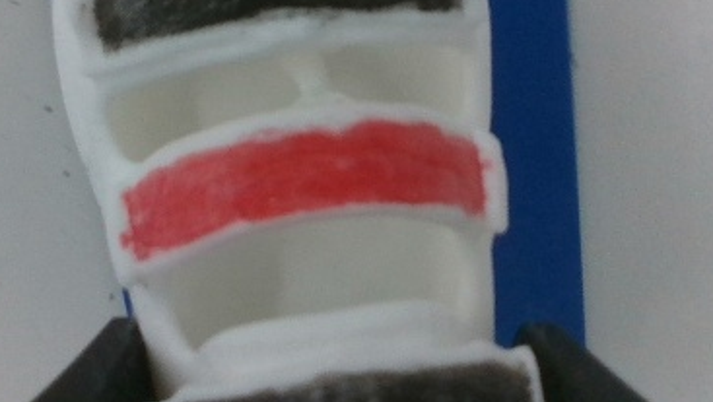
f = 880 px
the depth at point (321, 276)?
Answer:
Around 9.3 centimetres.
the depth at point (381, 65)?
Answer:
Around 9.5 centimetres.
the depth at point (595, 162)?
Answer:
Around 18.8 centimetres.
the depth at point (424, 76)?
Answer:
Around 9.7 centimetres.
